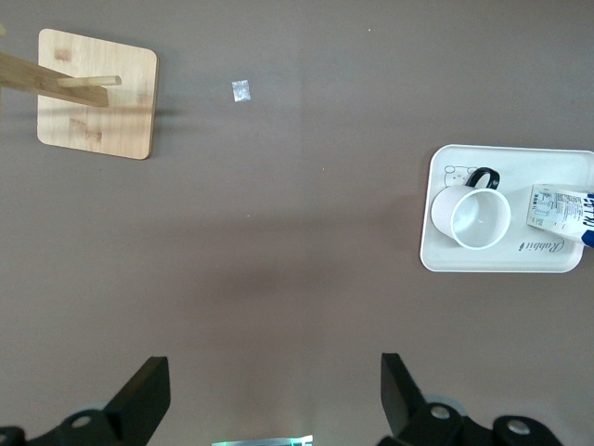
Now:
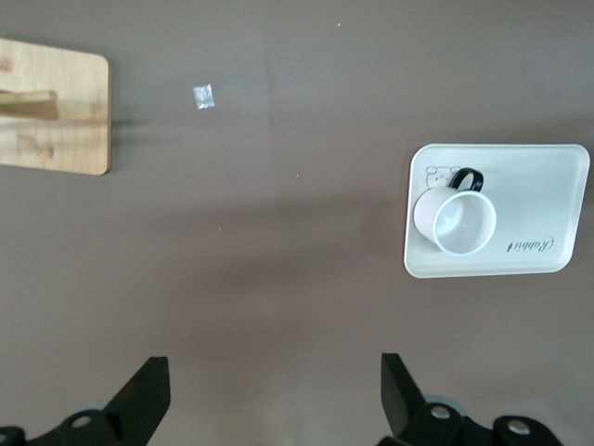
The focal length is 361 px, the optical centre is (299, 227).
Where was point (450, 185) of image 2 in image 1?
[467, 184]
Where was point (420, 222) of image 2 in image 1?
[438, 218]
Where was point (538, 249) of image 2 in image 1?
[549, 250]
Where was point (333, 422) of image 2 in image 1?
[345, 409]
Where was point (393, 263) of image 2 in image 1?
[410, 256]
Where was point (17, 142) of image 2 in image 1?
[69, 126]
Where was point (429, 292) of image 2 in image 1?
[442, 286]
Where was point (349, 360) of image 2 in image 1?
[363, 348]
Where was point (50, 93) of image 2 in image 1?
[116, 78]
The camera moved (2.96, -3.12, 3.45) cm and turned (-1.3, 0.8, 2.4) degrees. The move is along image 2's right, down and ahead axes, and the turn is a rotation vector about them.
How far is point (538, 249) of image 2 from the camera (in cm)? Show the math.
In image 1: (549, 250)
Lens distortion: small
Corrected for the turn = (549, 250) rotated by (1.3, -0.8, -2.4) degrees = (542, 231)
Shift in y = 231 − 249 = -18 px
Pixels from centre = 231 − 227 = 4 px
Depth = (focal length × move down − pixels from centre × move ahead) / shift = (361 × (-3.12) − 4 × 3.45) / (-18) = (-1126.32 − 13.8) / (-18) = -1140.12 / (-18) = 63.3 cm
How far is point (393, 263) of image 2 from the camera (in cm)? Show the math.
In image 1: (410, 256)
Lens distortion: small
Corrected for the turn = (410, 256) rotated by (1.3, -0.8, -2.4) degrees = (405, 243)
Shift in y = 243 − 263 = -20 px
Pixels from centre = 243 − 227 = 16 px
Depth = (focal length × move down − pixels from centre × move ahead) / shift = (361 × (-3.12) − 16 × 3.45) / (-20) = (-1126.32 − 55.2) / (-20) = -1181.52 / (-20) = 59.1 cm
